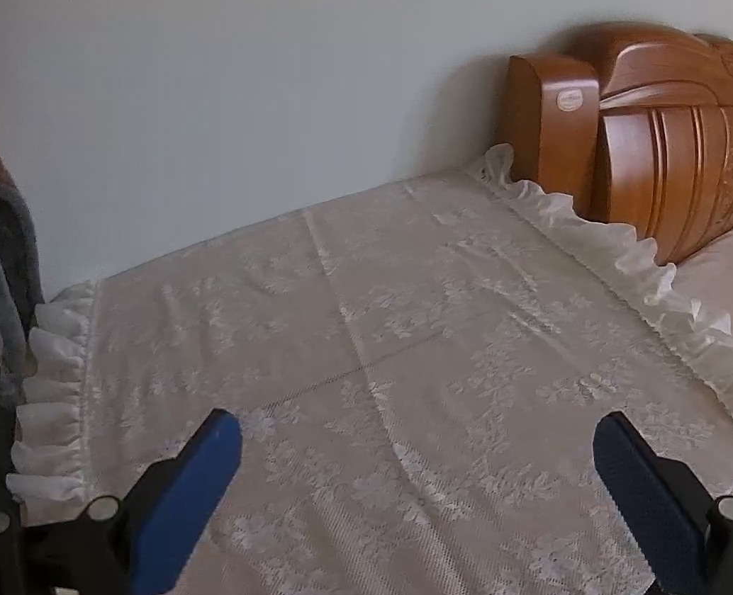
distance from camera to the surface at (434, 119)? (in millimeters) 599 millimeters
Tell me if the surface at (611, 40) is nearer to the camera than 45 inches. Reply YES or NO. YES
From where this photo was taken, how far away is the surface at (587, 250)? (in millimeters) 477 millimeters
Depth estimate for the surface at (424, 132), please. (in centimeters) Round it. 61 centimeters
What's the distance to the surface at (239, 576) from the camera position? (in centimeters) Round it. 26 centimeters
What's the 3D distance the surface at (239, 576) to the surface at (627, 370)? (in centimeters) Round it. 38 centimeters
